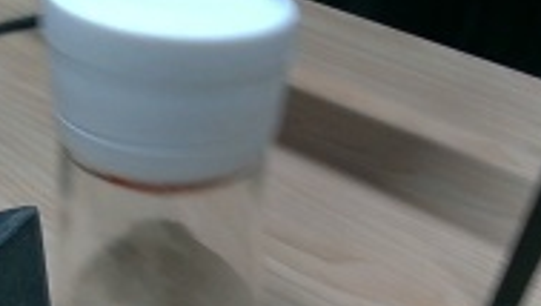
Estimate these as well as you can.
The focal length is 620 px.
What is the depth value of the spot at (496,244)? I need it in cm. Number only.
28.4
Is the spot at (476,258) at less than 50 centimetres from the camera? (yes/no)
Yes.
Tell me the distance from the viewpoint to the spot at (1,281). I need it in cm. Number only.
7.8
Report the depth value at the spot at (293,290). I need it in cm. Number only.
24.1
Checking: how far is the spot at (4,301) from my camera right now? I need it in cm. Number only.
7.9
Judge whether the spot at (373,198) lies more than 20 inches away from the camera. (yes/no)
No.
